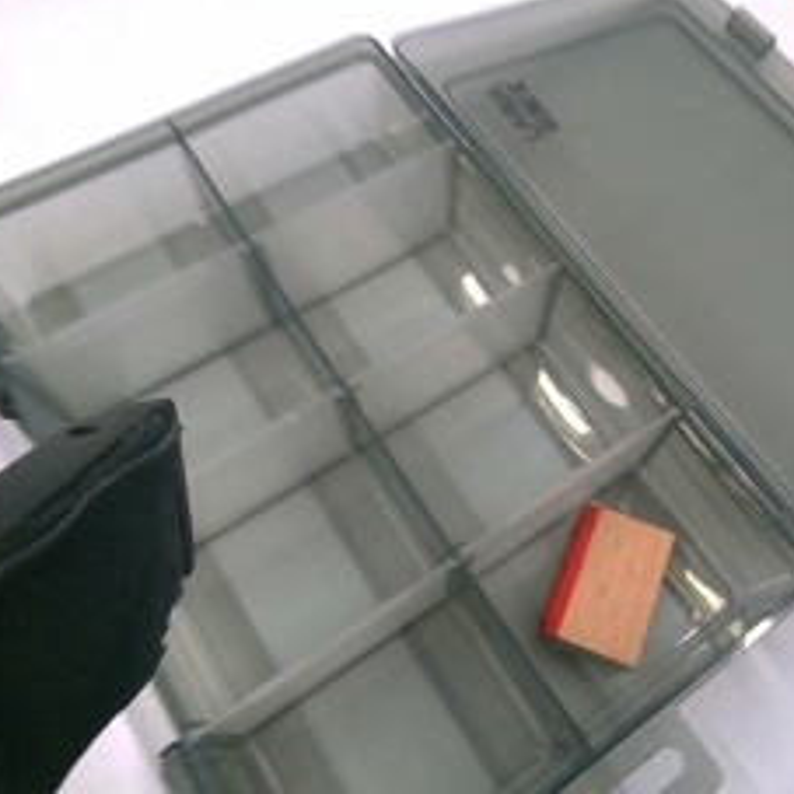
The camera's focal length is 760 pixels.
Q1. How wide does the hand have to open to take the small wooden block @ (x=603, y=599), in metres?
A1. Roughly 0.024 m.

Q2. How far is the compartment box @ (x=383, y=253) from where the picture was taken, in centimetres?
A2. That's 23.3 cm.

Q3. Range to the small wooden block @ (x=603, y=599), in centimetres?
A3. About 18.5 cm.

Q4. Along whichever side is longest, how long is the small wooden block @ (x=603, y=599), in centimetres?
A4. Somewhere around 3.5 cm.

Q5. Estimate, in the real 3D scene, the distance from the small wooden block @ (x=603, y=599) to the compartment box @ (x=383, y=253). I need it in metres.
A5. About 0.120 m, straight-line.

